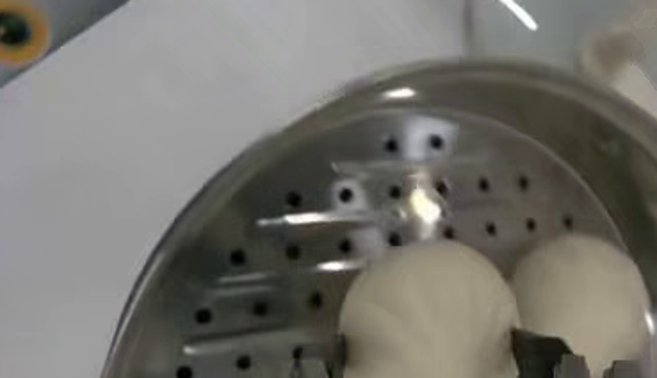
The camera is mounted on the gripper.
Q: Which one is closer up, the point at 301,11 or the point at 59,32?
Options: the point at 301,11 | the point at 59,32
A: the point at 301,11
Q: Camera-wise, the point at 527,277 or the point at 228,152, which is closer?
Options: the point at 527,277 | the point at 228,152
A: the point at 527,277
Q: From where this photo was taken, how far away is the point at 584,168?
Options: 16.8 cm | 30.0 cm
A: 30.0 cm
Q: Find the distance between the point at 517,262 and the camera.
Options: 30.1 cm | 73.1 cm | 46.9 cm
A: 30.1 cm
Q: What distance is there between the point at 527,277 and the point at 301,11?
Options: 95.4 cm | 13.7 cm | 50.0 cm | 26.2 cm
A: 26.2 cm
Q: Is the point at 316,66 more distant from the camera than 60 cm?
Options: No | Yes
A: No
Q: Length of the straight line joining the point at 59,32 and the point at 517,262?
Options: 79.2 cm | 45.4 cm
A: 79.2 cm
